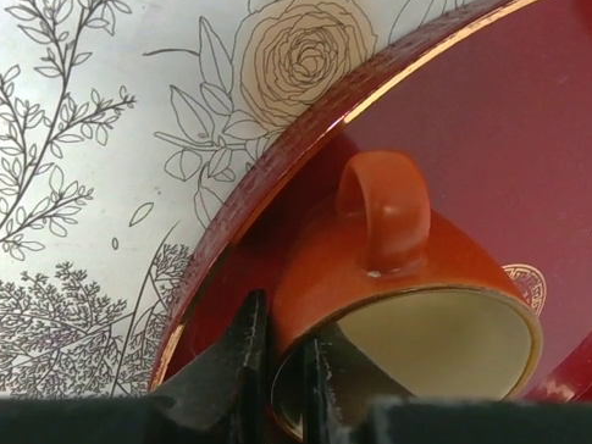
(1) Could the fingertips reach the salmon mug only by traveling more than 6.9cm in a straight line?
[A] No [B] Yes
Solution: A
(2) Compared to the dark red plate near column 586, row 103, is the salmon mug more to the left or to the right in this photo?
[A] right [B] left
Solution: B
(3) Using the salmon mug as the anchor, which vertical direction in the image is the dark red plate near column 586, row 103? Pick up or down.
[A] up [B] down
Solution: A
